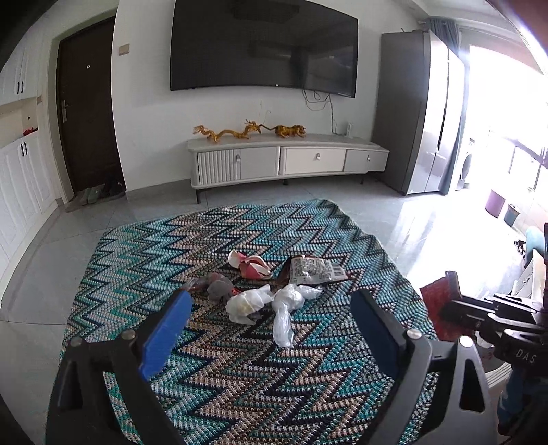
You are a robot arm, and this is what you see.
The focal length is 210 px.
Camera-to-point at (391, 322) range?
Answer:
7.6 cm.
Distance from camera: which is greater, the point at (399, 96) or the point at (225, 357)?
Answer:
The point at (399, 96).
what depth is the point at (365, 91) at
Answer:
162.4 cm.
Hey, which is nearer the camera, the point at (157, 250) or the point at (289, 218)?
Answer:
The point at (157, 250).
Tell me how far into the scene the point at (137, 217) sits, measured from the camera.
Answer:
126.5 cm.
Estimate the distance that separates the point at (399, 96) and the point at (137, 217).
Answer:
249.9 cm.
